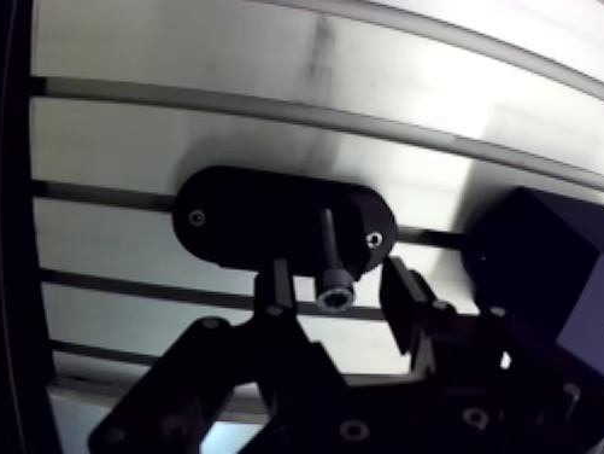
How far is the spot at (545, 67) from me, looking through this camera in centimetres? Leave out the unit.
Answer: 20.2
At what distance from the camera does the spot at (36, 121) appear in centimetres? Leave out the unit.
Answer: 17.9
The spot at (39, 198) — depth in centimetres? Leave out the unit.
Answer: 19.6
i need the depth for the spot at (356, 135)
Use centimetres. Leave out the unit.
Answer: 20.3
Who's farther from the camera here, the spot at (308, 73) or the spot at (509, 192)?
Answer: spot at (509, 192)
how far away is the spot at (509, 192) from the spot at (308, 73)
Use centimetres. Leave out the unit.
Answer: 12.3
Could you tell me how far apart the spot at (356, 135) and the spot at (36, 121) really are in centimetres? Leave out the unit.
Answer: 14.5
